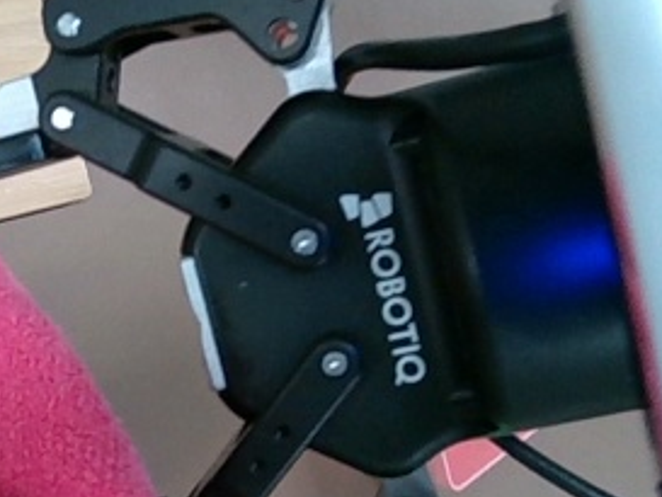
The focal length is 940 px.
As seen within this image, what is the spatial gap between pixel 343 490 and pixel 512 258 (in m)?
0.678

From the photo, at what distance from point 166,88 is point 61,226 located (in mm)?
157

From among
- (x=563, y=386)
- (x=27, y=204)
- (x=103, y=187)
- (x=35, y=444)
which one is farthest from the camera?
(x=103, y=187)

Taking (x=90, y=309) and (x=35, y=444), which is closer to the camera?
(x=35, y=444)

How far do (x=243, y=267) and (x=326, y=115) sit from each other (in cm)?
3.8

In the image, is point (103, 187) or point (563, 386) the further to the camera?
point (103, 187)

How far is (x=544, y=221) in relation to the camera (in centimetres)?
19.6

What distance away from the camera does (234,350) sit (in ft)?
0.701

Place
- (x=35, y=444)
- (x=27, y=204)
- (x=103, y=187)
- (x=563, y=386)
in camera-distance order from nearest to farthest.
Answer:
(x=35, y=444), (x=563, y=386), (x=27, y=204), (x=103, y=187)

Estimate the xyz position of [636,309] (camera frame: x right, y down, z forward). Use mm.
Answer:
(46, 10, 154)

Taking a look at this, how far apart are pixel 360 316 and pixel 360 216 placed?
0.072 ft

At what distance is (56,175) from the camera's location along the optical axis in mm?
647

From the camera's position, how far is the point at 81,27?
206 mm

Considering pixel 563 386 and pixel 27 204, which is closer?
pixel 563 386

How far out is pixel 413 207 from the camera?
0.676 ft

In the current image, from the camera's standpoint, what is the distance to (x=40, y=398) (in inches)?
6.80

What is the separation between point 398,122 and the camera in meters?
0.205

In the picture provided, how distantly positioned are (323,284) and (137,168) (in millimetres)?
49

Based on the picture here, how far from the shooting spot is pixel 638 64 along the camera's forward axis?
0.141 metres

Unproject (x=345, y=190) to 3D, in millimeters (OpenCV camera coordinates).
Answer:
(2, -12, 207)

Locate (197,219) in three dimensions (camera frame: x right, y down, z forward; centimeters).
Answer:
(-3.0, -0.6, 20.9)

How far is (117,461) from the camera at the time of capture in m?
0.173

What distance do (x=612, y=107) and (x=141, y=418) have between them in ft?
1.915
